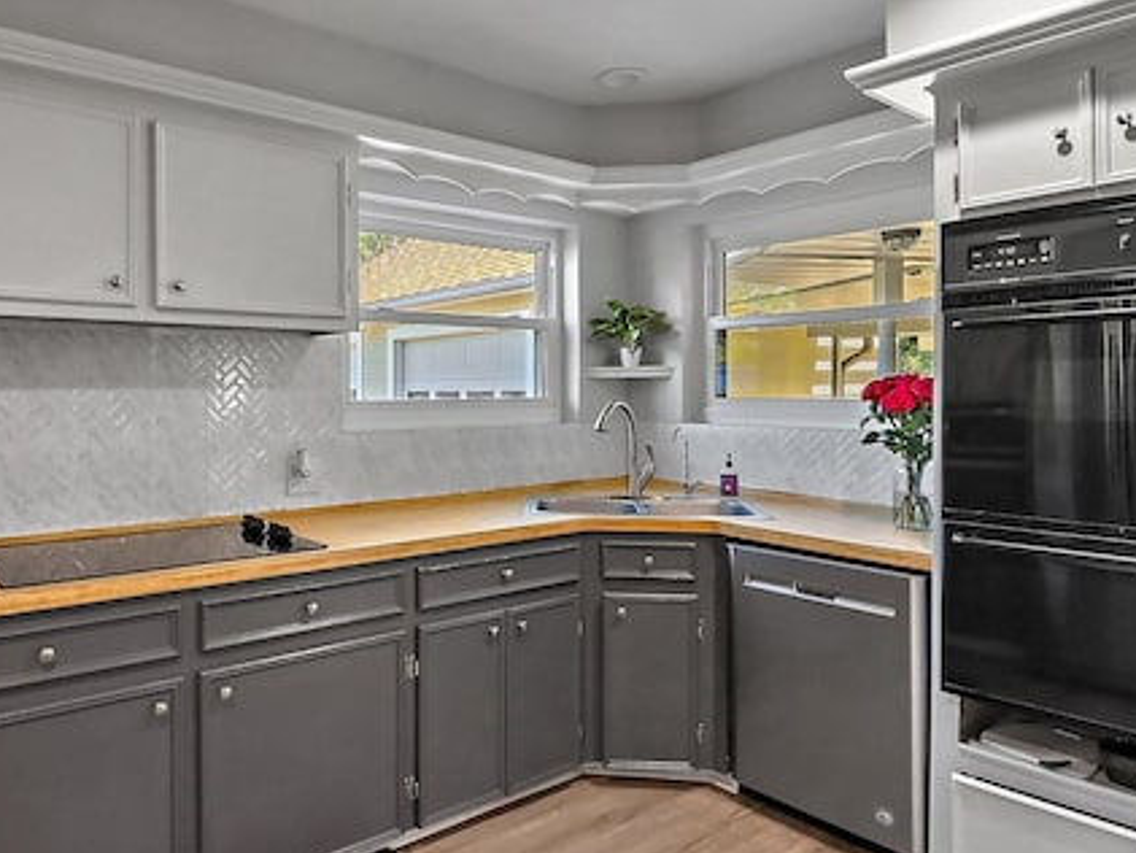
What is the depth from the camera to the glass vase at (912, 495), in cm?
278.3
